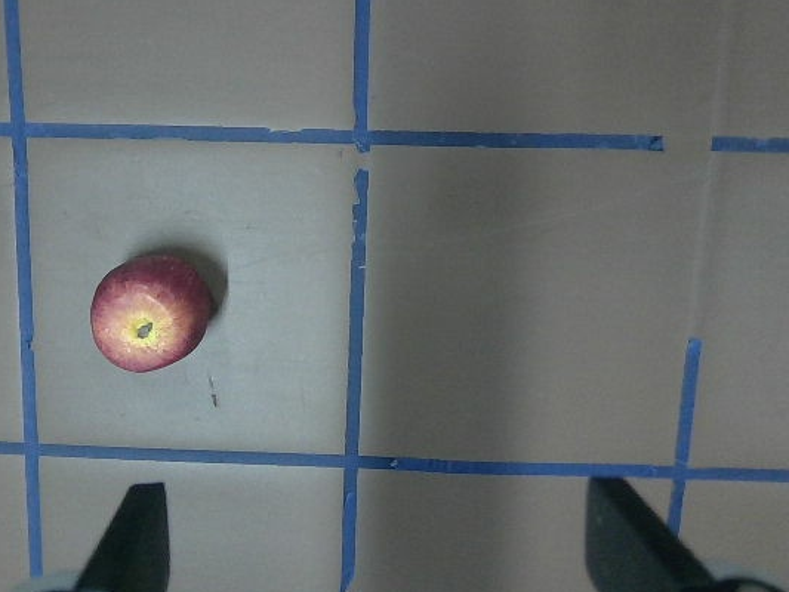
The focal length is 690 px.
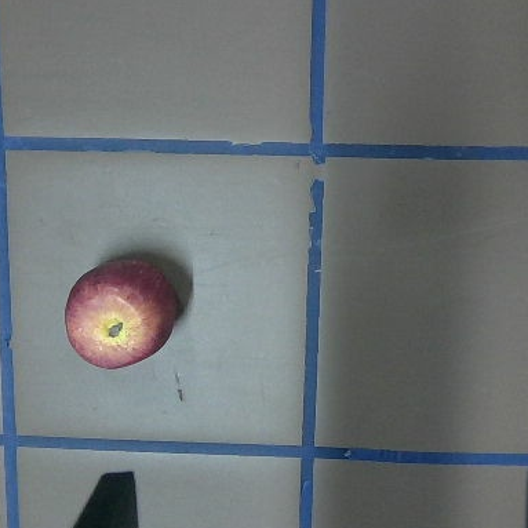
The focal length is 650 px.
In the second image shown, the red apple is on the left.
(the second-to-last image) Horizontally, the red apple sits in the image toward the left.
